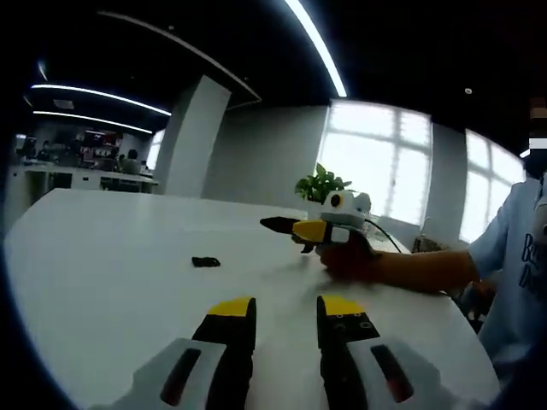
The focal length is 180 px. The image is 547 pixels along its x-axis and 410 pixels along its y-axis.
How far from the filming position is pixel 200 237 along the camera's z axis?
1.151 ft

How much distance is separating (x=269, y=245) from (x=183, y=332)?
0.315m

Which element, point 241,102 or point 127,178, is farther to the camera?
point 241,102

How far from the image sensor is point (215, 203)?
923 mm

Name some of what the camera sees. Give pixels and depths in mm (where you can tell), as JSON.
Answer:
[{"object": "small black buckle", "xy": [205, 261], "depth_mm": 245}, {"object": "white table", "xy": [102, 282]}]

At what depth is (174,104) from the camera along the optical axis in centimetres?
239.4

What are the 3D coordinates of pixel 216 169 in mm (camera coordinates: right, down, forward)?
(-1191, -801, 3153)

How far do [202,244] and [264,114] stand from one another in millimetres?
3041

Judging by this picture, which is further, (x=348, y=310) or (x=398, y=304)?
(x=398, y=304)

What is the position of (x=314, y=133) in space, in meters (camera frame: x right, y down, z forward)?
(0.495, -1.148, 2.426)

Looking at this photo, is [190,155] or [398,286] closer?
[398,286]

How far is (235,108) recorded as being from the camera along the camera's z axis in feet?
10.199

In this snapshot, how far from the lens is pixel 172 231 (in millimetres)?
335

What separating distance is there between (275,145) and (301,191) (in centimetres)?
180.7

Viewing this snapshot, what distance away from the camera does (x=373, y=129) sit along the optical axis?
208.6cm

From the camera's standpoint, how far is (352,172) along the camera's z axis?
2231 mm

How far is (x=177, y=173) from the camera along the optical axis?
241.9 cm

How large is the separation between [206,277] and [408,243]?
232.1 cm
